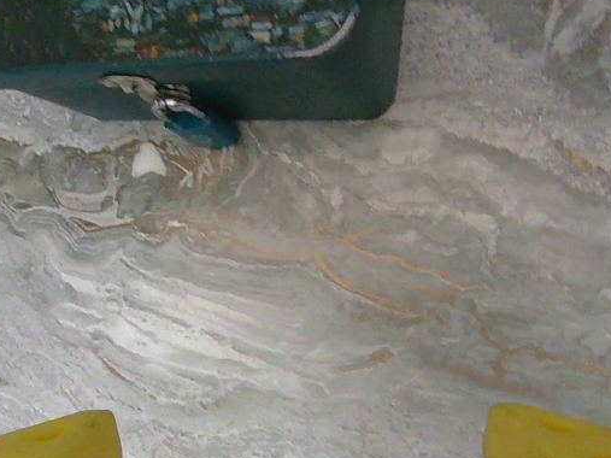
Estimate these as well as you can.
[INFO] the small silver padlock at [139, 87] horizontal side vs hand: left
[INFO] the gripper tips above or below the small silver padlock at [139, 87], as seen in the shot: below
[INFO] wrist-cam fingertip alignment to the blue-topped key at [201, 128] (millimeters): left: 42, then up: 34
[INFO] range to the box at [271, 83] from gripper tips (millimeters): 116
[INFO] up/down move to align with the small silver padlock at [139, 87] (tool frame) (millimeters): up: 53
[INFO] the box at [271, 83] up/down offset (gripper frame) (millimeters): up: 55
